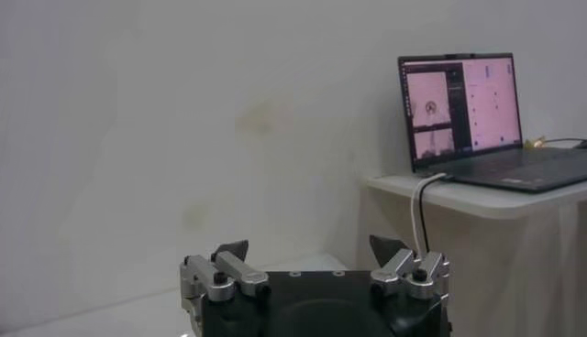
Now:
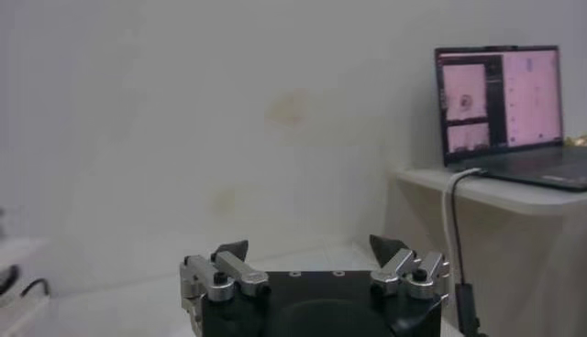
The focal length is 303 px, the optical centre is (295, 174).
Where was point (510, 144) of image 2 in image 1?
[474, 148]
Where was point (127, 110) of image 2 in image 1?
[80, 124]
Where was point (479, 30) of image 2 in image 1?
[439, 39]
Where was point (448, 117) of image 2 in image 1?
[415, 124]
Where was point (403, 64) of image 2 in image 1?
[368, 72]
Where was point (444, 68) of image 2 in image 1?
[408, 76]
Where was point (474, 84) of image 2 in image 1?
[437, 91]
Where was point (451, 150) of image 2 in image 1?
[419, 156]
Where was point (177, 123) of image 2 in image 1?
[137, 136]
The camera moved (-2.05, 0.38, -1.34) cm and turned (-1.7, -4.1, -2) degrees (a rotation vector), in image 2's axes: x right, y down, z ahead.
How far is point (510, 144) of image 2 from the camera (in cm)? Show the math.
Match in image 1: (474, 148)
Lens distortion: small
Without the rotation = (474, 148) rotated by (1.7, 4.1, 2) degrees = (506, 144)
Parallax in x = 506 - 510 = -4 px, too small to triangulate
Depth by eye ≈ 69.2 cm
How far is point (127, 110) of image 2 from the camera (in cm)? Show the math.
Match in image 1: (80, 124)
Lens distortion: small
Without the rotation = (80, 124) rotated by (1.7, 4.1, 2) degrees = (112, 110)
Parallax in x = 112 - 127 = -15 px
Pixels from centre = 112 - 295 = -183 px
Depth = (focal length × move right - pixels from centre × move ahead) / parallax = (303 × (-2.05) - (-183) × (-1.34)) / (-15) = (-621.15 - 245.22) / (-15) = -866.37 / (-15) = 57.8 cm
